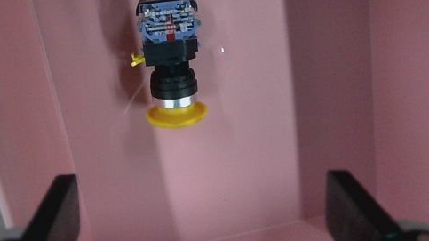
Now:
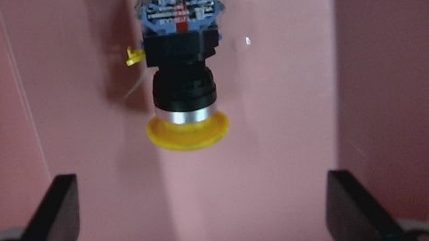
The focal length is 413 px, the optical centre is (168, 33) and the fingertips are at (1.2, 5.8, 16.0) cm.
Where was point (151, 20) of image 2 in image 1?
[148, 32]
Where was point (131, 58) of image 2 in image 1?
[135, 60]
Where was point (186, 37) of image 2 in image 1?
[174, 44]
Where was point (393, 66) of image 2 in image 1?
[336, 68]
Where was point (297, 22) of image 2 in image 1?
[258, 35]
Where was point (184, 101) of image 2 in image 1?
[172, 91]
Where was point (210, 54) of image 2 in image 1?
[192, 57]
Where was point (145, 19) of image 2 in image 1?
[144, 31]
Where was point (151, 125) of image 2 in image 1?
[149, 112]
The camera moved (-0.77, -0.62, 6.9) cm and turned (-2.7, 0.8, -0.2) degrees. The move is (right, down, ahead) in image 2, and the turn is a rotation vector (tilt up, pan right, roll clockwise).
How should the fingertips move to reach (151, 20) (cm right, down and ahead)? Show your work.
In image 1: (148, 32)
Lens distortion: small
With the camera's turn undone = (148, 32) rotated by (2.7, -0.8, 0.2) degrees = (142, 12)
Disparity in x = 142 − 151 = -9 px, too small to triangulate
Estimated depth ≈ 16.9 cm
Right of the camera = (x − centre x) × depth / focal length = (151 − 168) × 16.9 / 413 = -0.7 cm
Down from the camera = (y − centre y) × depth / focal length = (20 − 33) × 16.9 / 413 = -0.5 cm
From the fingertips = (right, down, depth) − fingertips = (-0.7, -0.5, 16.9) − (1.2, 5.8, 16.0) = (-1.9, -6.3, 0.9) cm
Between the fingers? no
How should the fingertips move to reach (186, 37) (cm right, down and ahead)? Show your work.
In image 1: (174, 44)
Lens distortion: small
With the camera's turn undone = (174, 44) rotated by (2.7, -0.8, 0.2) degrees = (168, 25)
Disparity in x = 168 − 186 = -18 px
Pixels from centre = 168 − 168 = 0 px
Depth = (focal length × move right − pixels from centre × move ahead) / disparity = (413 × (-0.77) − 0 × 6.9) / (-18) = (-318.01 − 0) / (-18) = -318.01 / (-18) = 17.7 cm
Right of the camera = (x − centre x) × depth / focal length = (186 − 168) × 17.7 / 413 = 0.8 cm
Down from the camera = (y − centre y) × depth / focal length = (37 − 33) × 17.7 / 413 = 0.2 cm
From the fingertips = (right, down, depth) − fingertips = (0.8, 0.2, 17.7) − (1.2, 5.8, 16.0) = (-0.4, -5.6, 1.7) cm
Between the fingers? no
